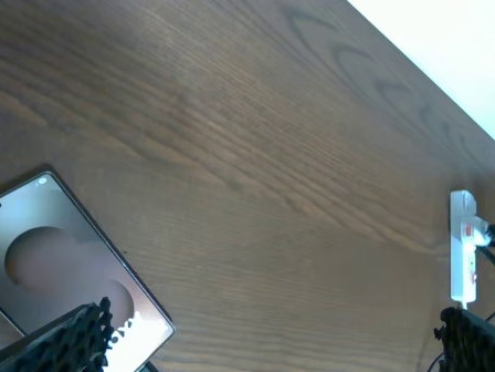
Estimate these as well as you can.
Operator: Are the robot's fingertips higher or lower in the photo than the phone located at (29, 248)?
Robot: Lower.
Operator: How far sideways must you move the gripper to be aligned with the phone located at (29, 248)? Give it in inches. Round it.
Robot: Left 7 in.
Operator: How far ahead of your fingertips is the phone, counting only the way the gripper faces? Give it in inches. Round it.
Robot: 5 in.
